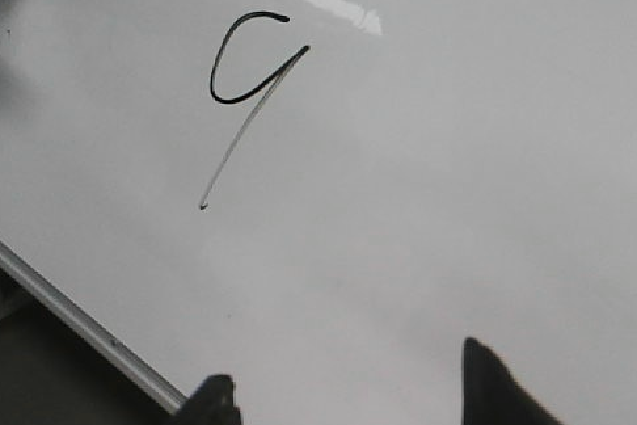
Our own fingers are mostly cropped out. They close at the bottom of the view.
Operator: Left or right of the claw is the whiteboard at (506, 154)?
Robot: It's right for the whiteboard at (506, 154).
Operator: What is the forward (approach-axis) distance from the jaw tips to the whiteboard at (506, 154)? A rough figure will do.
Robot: Close to 0.24 metres.
